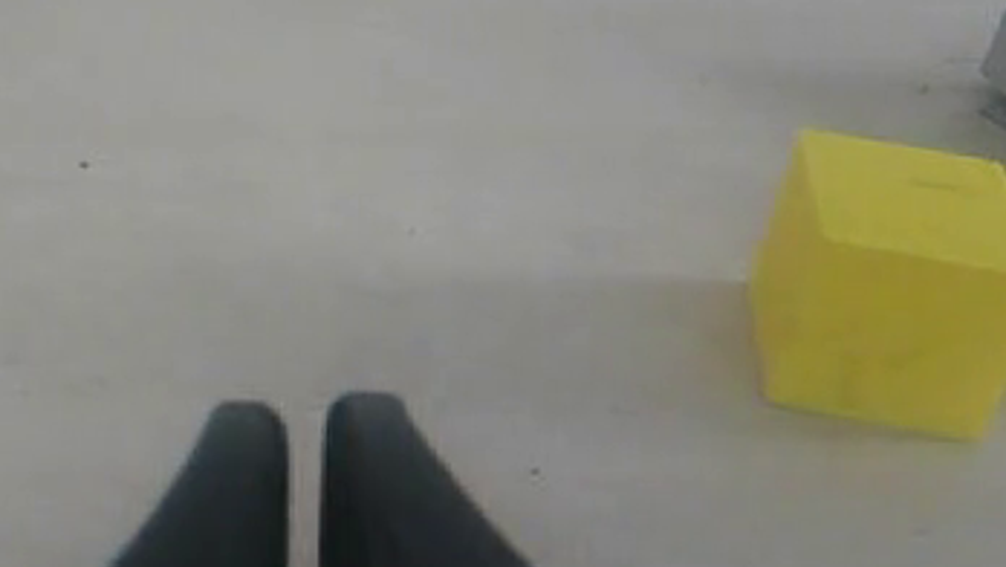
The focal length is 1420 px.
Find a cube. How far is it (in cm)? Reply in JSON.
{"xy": [897, 284], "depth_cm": 38.9}
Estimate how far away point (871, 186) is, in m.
0.414
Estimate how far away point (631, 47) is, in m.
0.613
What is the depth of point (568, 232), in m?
0.486
